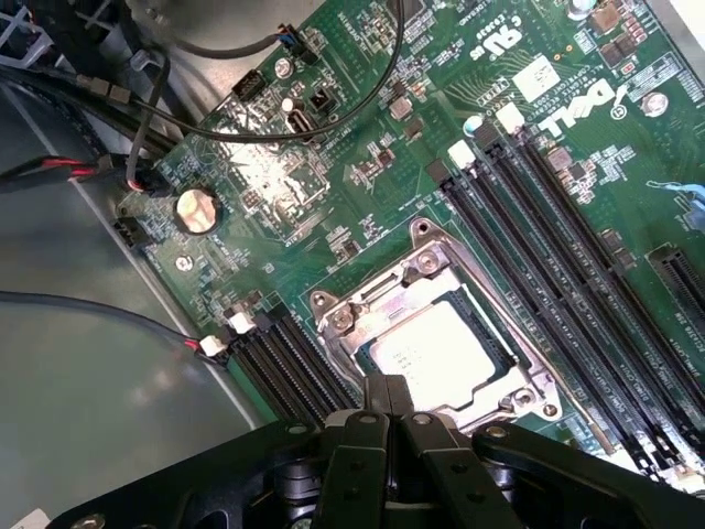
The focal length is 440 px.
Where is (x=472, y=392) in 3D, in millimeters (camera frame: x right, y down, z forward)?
(51, 52, 183)

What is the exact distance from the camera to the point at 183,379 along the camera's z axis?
195 mm

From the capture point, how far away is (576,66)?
0.156 m

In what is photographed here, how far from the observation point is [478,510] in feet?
0.230

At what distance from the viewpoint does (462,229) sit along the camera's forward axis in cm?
17.7

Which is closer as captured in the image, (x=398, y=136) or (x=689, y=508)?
(x=689, y=508)

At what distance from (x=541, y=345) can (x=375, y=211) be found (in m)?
0.088

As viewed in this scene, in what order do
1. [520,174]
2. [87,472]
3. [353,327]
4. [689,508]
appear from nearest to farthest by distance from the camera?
1. [689,508]
2. [87,472]
3. [520,174]
4. [353,327]

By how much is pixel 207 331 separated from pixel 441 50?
0.541 feet

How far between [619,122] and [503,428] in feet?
0.402

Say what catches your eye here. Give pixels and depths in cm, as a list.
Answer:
- socket (435, 332): 18.1 cm

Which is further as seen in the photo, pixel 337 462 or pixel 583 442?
pixel 583 442

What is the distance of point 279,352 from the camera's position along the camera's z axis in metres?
0.205

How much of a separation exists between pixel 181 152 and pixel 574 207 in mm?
170

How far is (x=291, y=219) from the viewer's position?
0.194m

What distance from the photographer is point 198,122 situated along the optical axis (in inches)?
7.69

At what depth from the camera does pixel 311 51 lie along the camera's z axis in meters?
0.169

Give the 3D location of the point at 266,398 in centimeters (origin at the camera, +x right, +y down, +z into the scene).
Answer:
(-4.2, 6.3, 21.2)
